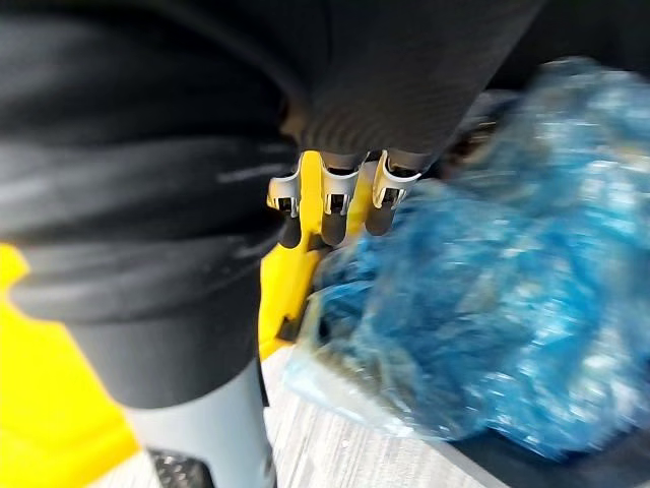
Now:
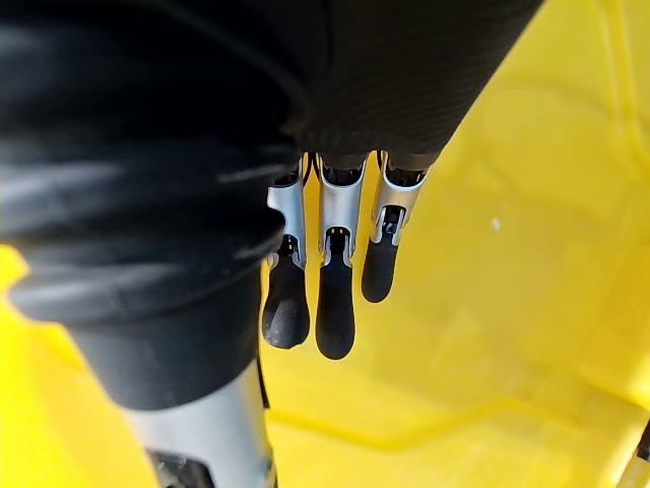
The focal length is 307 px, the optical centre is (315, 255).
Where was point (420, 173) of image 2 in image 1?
on the gripper
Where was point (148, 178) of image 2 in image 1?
on the gripper
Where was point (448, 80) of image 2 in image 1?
on the gripper
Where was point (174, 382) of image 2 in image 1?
on the gripper
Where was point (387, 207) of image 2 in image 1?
on the gripper
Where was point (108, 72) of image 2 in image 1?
on the gripper
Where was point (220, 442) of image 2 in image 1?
on the gripper
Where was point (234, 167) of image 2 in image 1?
on the gripper
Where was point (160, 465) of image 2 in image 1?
on the gripper
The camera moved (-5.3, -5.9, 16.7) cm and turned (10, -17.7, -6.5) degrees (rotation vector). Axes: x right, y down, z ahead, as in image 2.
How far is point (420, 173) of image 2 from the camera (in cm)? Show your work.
Match in image 1: it moves with the camera, so can't triangulate
Depth by eye: about 10.7 cm
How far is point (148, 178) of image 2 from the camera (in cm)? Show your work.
Match in image 1: it moves with the camera, so can't triangulate
Depth by eye: about 4.1 cm
